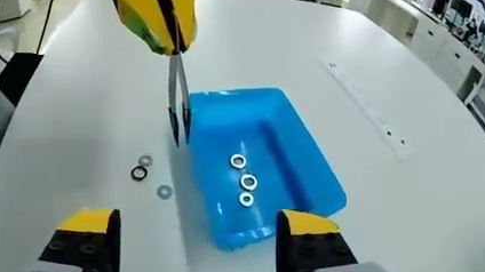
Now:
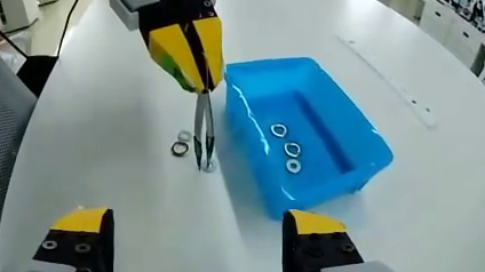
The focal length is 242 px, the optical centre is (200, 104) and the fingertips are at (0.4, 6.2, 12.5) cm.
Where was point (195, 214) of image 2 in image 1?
[147, 239]
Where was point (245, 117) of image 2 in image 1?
[207, 145]
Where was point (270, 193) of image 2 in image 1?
[217, 227]
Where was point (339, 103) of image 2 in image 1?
[301, 139]
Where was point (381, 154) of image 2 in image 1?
[335, 197]
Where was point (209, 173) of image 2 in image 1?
[165, 200]
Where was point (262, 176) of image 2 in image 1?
[214, 207]
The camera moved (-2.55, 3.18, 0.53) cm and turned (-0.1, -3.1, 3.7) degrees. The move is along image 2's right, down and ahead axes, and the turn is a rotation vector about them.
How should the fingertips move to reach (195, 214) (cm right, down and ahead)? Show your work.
Same point in image 1: (147, 239)
Lens distortion: too large to triangulate
Estimated depth ≈ 19.1 cm
Right of the camera ≈ -0.4 cm
Down from the camera ≈ 9.3 cm
From the fingertips = (right, down, depth) − fingertips = (-0.4, 9.3, 19.1) − (0.4, 6.2, 12.5) = (-0.8, 3.1, 6.6) cm
Between the fingers? no
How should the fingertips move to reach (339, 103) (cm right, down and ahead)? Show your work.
Same point in image 1: (301, 139)
Lens distortion: too large to triangulate
Estimated depth ≈ 23.5 cm
Right of the camera ≈ 15.3 cm
Down from the camera ≈ -0.1 cm
From the fingertips = (right, down, depth) − fingertips = (15.3, -0.1, 23.5) − (0.4, 6.2, 12.5) = (14.9, -6.3, 11.0) cm
Between the fingers? no
